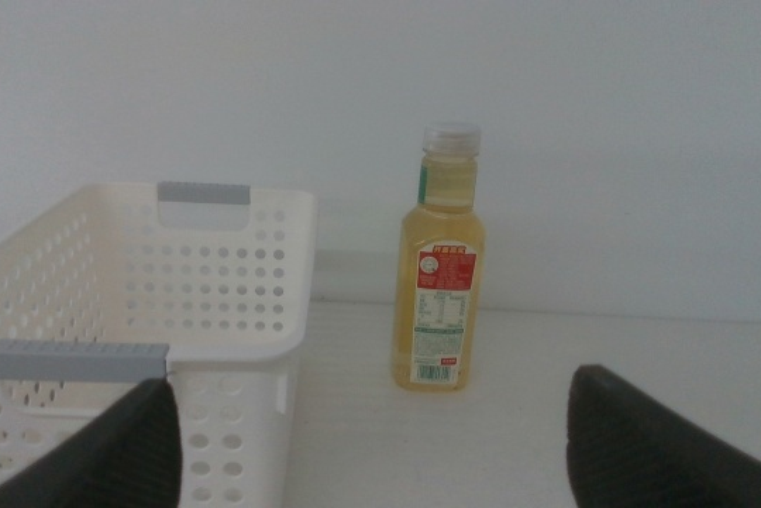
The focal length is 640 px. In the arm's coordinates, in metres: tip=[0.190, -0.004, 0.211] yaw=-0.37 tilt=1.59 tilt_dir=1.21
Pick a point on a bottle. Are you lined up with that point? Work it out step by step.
Bottle: at (443, 232)
Spot straight below the gripper: below the image
Gap right in the image ≈ 0.061 m
Gap up in the image ≈ 0.310 m
Image right, in the arm's axes = (cos(yaw), sin(yaw)) = (cos(-0.37), sin(-0.37)) = (0.932, -0.362)
Image up, in the arm's axes = (-sin(yaw), cos(yaw)) = (0.362, 0.932)
Move = gap right * image right + gap up * image up = 0.061 * (0.932, -0.362) + 0.310 * (0.362, 0.932) = (0.169, 0.267) m
Goal = tip + move = (0.190, -0.004) + (0.169, 0.267) = (0.359, 0.263) m
Length of the move = sqrt(0.169^2 + 0.267^2) = 0.316 m
Lined up (within 0.02 m)? 0.316 >= 0.02, so no
